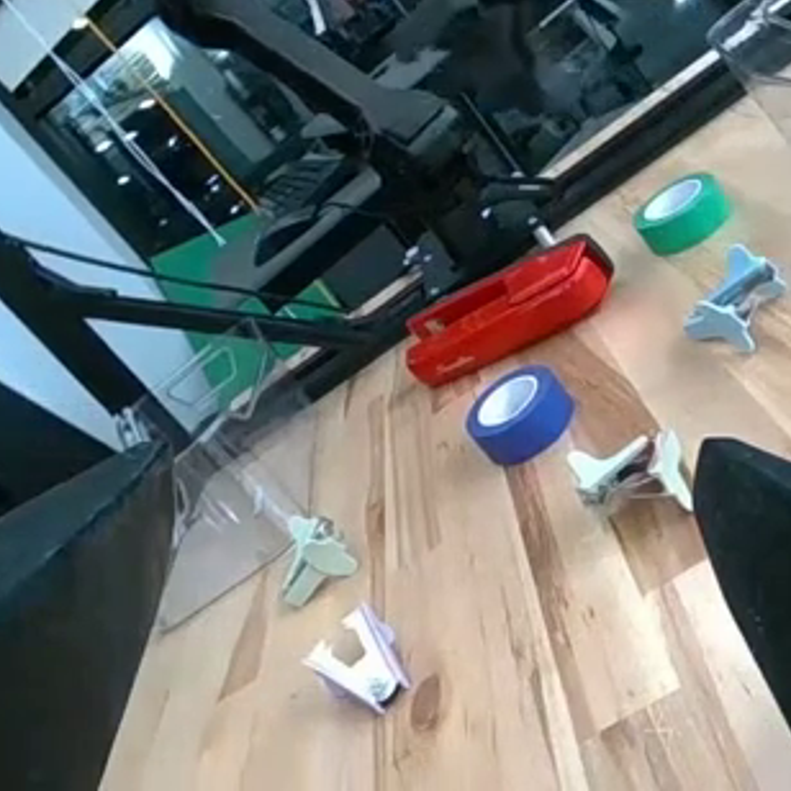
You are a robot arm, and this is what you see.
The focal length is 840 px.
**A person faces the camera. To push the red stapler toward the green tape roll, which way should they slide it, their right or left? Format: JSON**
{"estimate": "left"}

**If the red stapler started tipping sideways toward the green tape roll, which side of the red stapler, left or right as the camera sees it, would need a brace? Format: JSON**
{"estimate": "right"}

